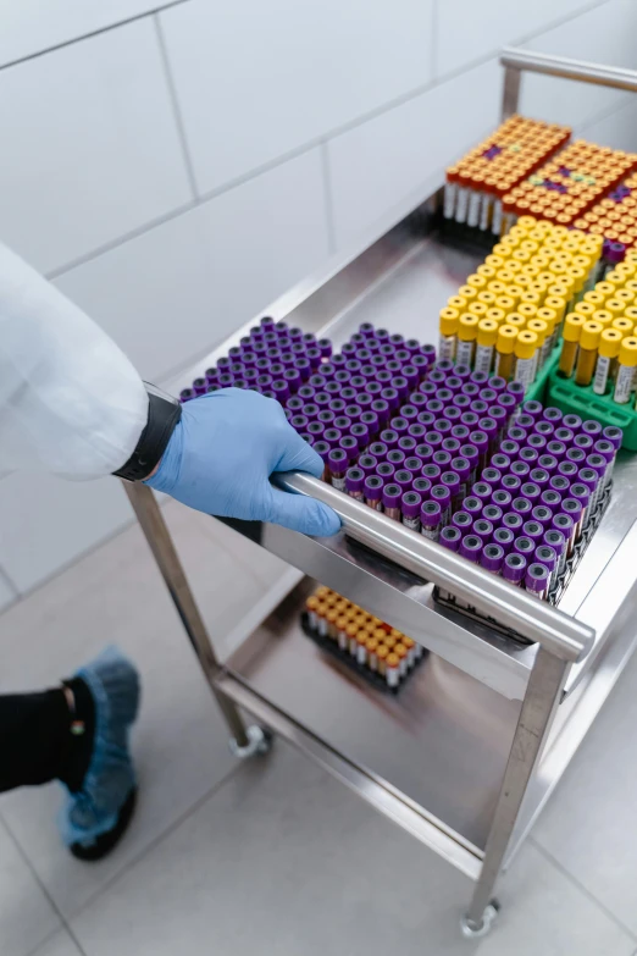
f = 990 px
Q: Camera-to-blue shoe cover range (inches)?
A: approximately 51.5 inches
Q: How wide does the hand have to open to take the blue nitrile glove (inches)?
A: approximately 4.7 inches
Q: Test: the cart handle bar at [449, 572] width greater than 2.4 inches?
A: no
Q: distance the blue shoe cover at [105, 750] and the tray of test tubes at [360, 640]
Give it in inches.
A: approximately 14.5 inches
